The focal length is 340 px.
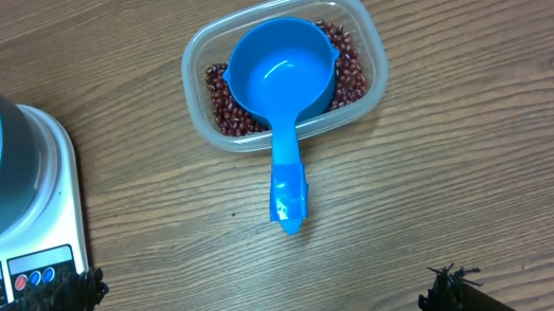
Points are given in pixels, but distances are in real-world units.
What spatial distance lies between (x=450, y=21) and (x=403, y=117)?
0.366 ft

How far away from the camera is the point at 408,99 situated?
1.093ft

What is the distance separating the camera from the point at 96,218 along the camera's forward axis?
1.103 ft

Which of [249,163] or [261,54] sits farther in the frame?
[249,163]

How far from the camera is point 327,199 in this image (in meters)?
0.319

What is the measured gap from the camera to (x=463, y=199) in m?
0.308

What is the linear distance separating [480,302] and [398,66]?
0.987ft

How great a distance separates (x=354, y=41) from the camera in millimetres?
300

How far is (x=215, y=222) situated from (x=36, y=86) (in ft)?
0.865

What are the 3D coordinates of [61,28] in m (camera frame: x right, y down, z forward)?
(-0.252, -0.149, 0.393)

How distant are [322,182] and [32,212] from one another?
0.270m

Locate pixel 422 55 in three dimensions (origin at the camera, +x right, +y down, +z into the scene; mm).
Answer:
(141, -98, 342)

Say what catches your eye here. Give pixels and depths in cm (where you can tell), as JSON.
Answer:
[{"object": "blue scoop", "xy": [283, 72], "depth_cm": 31.8}, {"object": "clear plastic tub", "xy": [368, 40]}]

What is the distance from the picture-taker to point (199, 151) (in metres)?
0.342

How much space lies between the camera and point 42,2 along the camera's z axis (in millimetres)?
405

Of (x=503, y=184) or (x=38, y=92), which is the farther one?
(x=38, y=92)

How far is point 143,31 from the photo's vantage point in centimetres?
38.1

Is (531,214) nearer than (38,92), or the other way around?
(531,214)
